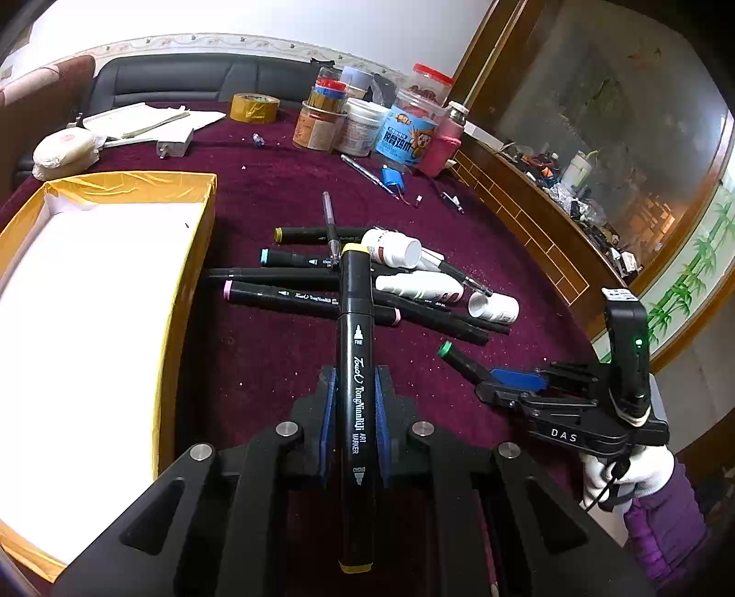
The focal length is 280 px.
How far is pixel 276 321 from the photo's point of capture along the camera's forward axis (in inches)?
8.33

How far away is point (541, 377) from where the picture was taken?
221 mm

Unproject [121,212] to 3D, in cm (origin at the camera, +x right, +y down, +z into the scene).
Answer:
(-23.9, -9.3, 20.8)

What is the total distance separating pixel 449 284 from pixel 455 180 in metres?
0.416

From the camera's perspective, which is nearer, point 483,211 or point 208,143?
point 208,143

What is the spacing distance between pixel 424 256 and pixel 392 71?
176.7cm

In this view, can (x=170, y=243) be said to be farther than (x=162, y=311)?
Yes

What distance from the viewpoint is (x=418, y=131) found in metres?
0.453

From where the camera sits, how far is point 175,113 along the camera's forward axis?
416mm

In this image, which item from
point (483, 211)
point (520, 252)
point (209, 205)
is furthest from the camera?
point (483, 211)

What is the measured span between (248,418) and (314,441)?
102 mm

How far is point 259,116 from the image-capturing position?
482mm

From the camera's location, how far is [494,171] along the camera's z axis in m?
1.074

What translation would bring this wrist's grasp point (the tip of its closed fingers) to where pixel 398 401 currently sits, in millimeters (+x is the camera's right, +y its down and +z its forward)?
(16, 1, -34)

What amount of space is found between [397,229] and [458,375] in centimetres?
21.4

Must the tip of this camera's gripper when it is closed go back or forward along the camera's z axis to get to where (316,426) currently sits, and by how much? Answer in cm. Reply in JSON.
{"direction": "back", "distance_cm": 5.0}

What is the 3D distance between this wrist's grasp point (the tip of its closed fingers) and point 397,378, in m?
0.098

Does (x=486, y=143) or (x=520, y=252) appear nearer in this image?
(x=520, y=252)

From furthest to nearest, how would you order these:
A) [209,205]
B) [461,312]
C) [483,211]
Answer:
[483,211], [461,312], [209,205]

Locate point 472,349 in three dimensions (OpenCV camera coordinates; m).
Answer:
(0.123, 0.049, 0.272)

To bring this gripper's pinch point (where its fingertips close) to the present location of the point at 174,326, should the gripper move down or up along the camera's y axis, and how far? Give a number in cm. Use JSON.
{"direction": "up", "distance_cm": 2.1}

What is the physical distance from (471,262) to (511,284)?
0.083m

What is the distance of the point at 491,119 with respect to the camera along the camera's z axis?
1.234 m

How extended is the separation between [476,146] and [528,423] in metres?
1.405

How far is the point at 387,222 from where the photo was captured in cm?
37.6

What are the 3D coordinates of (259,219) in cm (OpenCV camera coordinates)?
(-10.0, -8.8, 28.4)

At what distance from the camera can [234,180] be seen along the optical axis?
31.8 centimetres
